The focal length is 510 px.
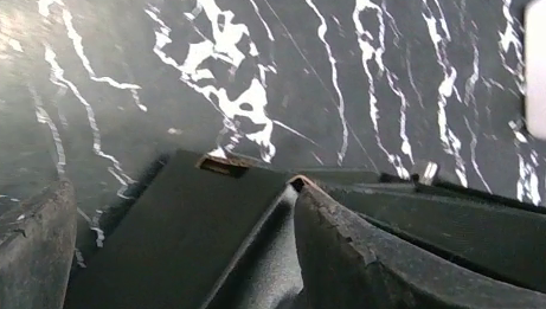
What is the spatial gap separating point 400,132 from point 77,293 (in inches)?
8.62

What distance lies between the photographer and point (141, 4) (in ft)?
0.70

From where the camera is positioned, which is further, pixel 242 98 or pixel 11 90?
pixel 242 98

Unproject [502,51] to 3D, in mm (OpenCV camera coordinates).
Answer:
(166, -76, 403)

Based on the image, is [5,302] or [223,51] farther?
[223,51]

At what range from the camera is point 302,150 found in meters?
0.28

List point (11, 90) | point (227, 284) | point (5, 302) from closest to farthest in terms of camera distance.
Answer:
point (5, 302) → point (227, 284) → point (11, 90)

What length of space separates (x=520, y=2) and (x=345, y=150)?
21.6 cm

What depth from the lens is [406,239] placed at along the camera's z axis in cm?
18.7

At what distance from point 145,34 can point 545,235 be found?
163 millimetres

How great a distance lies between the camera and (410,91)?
0.34 meters

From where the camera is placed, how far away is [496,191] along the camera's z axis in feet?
1.33

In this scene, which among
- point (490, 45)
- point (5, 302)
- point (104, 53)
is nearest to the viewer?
point (5, 302)

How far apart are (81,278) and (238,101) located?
111 mm

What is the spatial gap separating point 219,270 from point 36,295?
65 millimetres

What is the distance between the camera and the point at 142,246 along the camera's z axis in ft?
0.62

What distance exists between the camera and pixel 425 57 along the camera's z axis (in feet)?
1.13

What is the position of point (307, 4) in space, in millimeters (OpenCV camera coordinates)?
(18, -81, 277)

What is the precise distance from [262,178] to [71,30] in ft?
0.32

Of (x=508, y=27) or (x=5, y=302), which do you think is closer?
(x=5, y=302)

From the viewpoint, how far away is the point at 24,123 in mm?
186

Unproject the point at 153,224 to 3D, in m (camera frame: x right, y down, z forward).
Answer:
(-0.046, 0.027, 0.194)

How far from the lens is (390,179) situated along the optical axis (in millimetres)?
246
